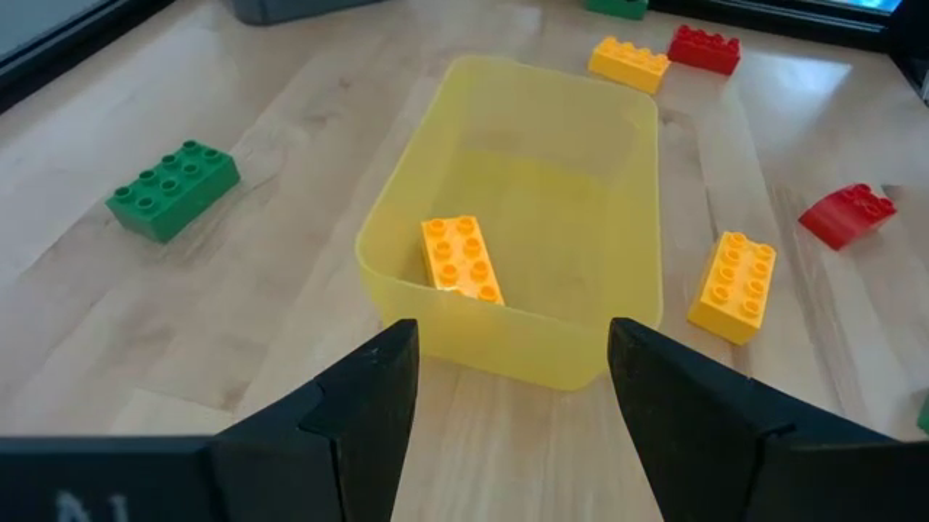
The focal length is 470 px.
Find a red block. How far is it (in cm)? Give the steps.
Pixel: (849, 212)
Endpoints: (834, 191), (858, 235)
Span in pixels = sqrt((858 - 834)^2 + (235 - 191)^2) = 50 px
True span: about 3.3 cm
Distance = focal length * true span / span in pixels = 470 * 3.3 / 50 = 31.0 cm
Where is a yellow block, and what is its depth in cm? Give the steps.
Pixel: (727, 311)
Endpoints: (704, 274), (765, 300)
Span in pixels = sqrt((765 - 704)^2 + (300 - 274)^2) = 66 px
True span: about 3.4 cm
Distance = focal length * true span / span in pixels = 470 * 3.4 / 66 = 24.2 cm
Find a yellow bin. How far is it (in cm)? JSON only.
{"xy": [530, 154], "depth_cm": 32.3}
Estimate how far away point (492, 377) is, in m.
0.227
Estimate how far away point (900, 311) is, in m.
0.276
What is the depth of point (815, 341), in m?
0.257
